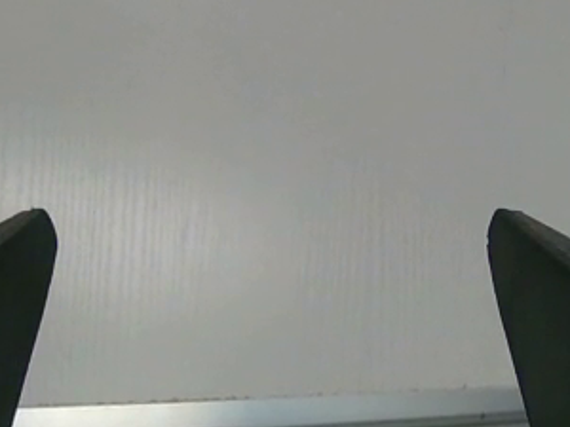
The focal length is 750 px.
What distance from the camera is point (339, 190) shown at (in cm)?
40.9

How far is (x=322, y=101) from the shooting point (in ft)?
1.323

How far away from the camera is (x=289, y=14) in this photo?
1.292 feet

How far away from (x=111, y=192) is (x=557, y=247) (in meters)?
0.259

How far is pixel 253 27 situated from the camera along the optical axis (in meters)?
0.382

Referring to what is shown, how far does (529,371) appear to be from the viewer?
13.2cm

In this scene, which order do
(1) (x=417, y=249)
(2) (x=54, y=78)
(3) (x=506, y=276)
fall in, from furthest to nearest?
(1) (x=417, y=249), (2) (x=54, y=78), (3) (x=506, y=276)

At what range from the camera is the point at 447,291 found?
0.447 m

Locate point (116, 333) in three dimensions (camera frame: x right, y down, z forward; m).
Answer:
(-0.080, 0.055, 0.350)

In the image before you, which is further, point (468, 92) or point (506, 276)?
point (468, 92)

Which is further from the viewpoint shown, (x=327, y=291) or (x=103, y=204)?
(x=327, y=291)

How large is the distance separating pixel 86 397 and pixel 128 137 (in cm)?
12.0

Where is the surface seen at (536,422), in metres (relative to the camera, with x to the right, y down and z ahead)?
(0.041, 0.035, 0.129)

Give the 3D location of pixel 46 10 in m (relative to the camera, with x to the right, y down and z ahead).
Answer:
(-0.111, -0.092, 0.331)

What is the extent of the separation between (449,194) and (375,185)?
0.180ft

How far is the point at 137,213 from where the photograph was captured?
35.3cm

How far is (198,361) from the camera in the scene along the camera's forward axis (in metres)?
0.370

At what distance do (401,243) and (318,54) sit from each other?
0.387 feet

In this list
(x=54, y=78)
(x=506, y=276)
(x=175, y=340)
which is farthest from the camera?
(x=175, y=340)

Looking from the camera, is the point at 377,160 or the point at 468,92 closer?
the point at 377,160

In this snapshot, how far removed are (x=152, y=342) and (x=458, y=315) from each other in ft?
0.622

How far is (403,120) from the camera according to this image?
431mm

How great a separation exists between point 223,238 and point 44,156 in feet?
0.315
